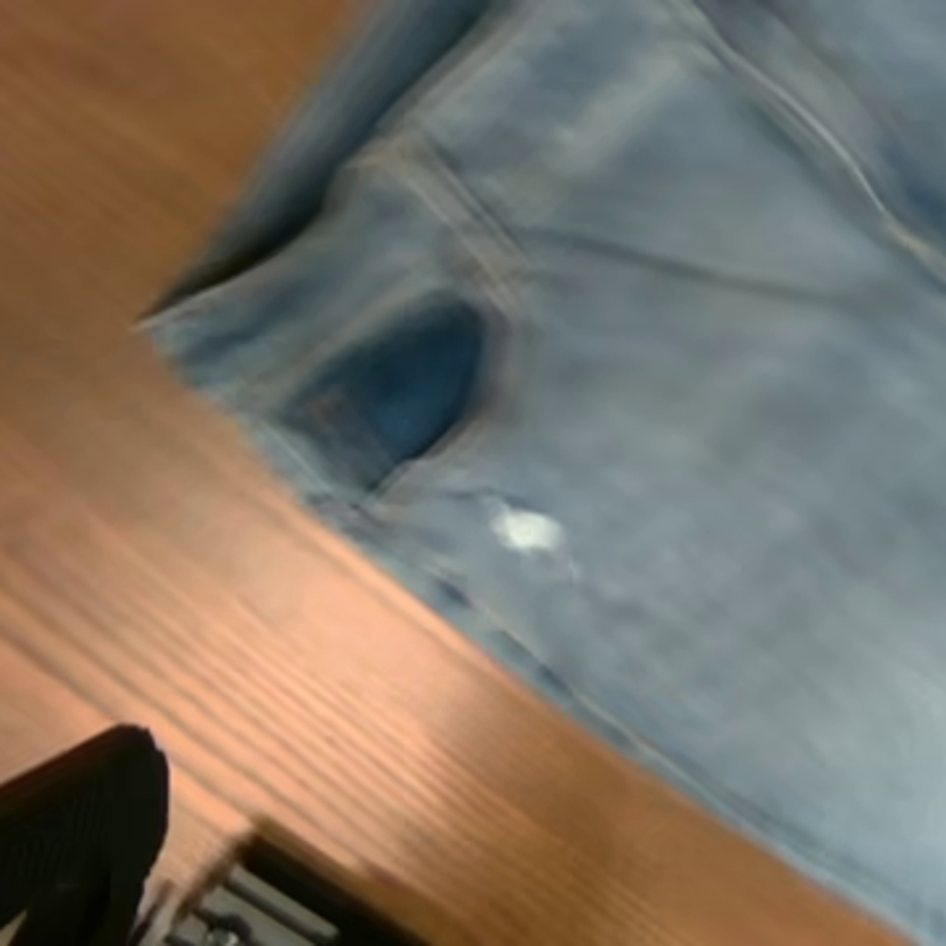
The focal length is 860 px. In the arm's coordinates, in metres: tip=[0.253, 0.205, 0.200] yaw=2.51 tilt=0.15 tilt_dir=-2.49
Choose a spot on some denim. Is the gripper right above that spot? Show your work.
Denim: pixel (810, 337)
Going straight down, the gripper lands at: (547, 384)
Offset right in the image: about 0.090 m
Offset up in the image: about 0.018 m
Image right, in the arm's axes = (cos(yaw), sin(yaw)) = (cos(2.51), sin(2.51)) = (-0.807, 0.590)
Image up, in the arm's axes = (-sin(yaw), cos(yaw)) = (-0.590, -0.807)
Move = offset right * image right + offset up * image up = 0.090 * (-0.807, 0.590) + 0.018 * (-0.590, -0.807) = (-0.083, 0.039) m
Goal = tip + move = (0.253, 0.205) + (-0.083, 0.039) = (0.170, 0.244) m
Distance to move = sqrt((-0.083)^2 + 0.039^2) = 0.092 m
Lined up (within 0.02 m)? 0.092 >= 0.02, so no
